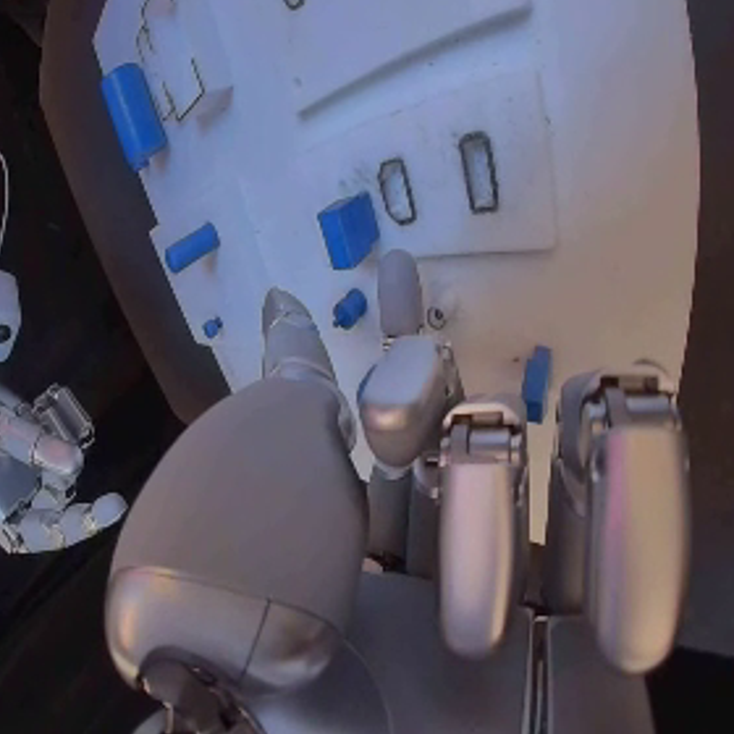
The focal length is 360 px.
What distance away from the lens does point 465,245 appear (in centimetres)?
13.8

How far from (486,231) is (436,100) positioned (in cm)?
4.4

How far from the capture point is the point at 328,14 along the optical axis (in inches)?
4.63

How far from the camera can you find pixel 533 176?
0.366 feet

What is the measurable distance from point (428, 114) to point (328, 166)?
55 millimetres

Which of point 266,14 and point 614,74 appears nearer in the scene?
point 614,74

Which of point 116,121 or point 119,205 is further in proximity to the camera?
point 119,205

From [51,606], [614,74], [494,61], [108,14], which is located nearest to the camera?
[614,74]

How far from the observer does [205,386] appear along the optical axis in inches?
16.89

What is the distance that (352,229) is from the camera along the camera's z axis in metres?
0.14

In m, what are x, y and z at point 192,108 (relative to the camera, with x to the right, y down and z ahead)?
(-0.099, -0.119, 0.168)

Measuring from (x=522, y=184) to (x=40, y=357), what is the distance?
3.552 feet

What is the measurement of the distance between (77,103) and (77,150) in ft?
0.26

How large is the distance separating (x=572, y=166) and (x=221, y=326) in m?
0.26

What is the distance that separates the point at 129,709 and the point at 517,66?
0.80m

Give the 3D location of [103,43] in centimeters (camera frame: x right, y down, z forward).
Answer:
(-23.1, -23.3, 21.1)

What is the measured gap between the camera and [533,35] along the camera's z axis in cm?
9.2

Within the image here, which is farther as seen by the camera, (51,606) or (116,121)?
(51,606)

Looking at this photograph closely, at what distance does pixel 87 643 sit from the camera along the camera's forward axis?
0.53 m

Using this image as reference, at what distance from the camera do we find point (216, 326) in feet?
0.91

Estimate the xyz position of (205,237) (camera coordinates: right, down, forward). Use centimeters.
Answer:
(-10.7, -7.0, 21.7)

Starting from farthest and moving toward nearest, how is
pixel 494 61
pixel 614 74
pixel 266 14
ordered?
1. pixel 266 14
2. pixel 494 61
3. pixel 614 74

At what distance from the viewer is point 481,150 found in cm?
11.6
